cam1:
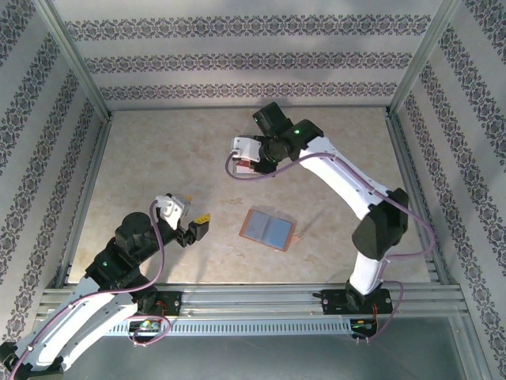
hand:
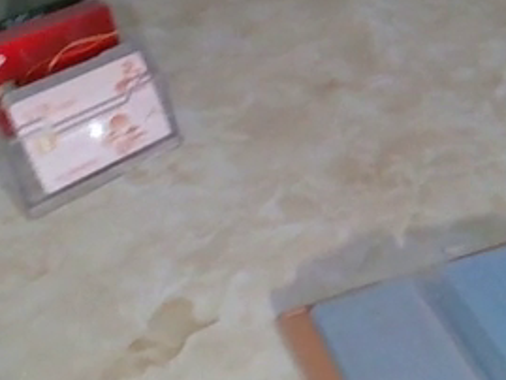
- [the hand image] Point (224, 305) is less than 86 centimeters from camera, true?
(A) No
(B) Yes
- (B)
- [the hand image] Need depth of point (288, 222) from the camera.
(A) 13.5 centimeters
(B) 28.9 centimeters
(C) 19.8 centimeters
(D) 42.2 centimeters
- (D)
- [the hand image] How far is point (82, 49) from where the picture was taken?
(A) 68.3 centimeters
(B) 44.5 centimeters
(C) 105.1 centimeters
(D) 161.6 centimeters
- (B)
